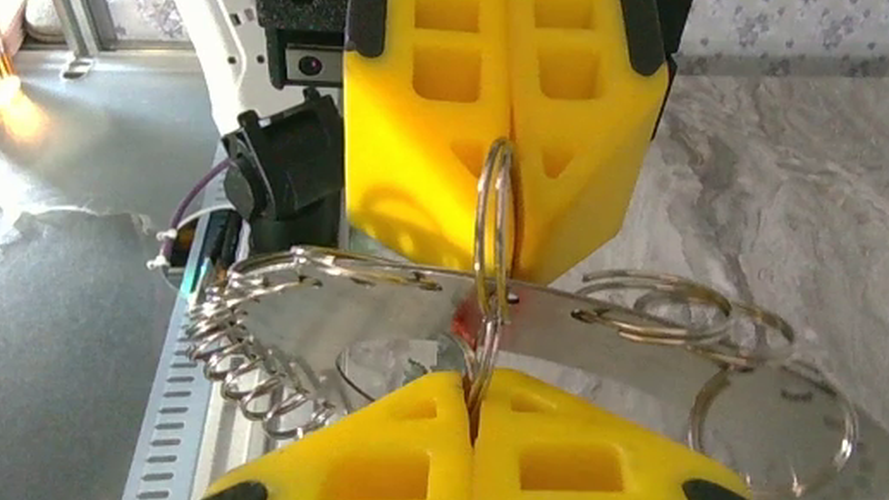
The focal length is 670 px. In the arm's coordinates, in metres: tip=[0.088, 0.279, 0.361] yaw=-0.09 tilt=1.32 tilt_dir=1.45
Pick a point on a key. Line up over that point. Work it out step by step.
Key: pixel (468, 327)
Where the gripper would land: (474, 407)
Gap right in the image: about -0.001 m
Gap up in the image: about 0.012 m
Image right, in the arm's axes = (cos(yaw), sin(yaw)) = (cos(-0.09), sin(-0.09)) = (0.996, -0.090)
Image up, in the arm's axes = (-sin(yaw), cos(yaw)) = (0.090, 0.996)
Move = gap right * image right + gap up * image up = -0.001 * (0.996, -0.090) + 0.012 * (0.090, 0.996) = (0.000, 0.012) m
Target = tip + move = (0.088, 0.279) + (0.000, 0.012) = (0.088, 0.291) m
Distance to move = sqrt(0.000^2 + 0.012^2) = 0.012 m
Lined up to begin with (within 0.02 m)? 0.012 < 0.02, so yes
